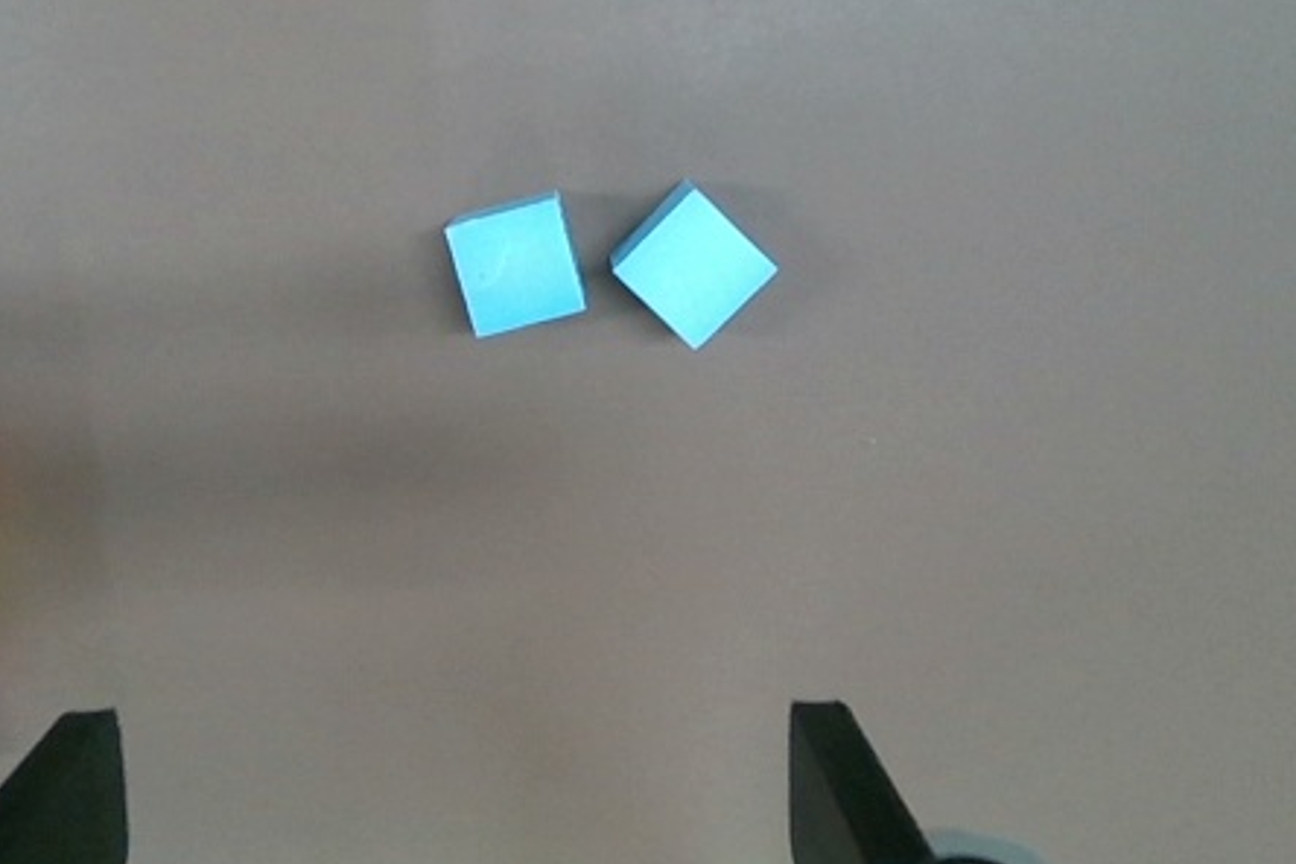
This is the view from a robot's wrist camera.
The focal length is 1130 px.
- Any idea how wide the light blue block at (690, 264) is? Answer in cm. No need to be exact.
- 6 cm
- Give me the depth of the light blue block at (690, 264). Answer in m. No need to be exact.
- 0.58 m
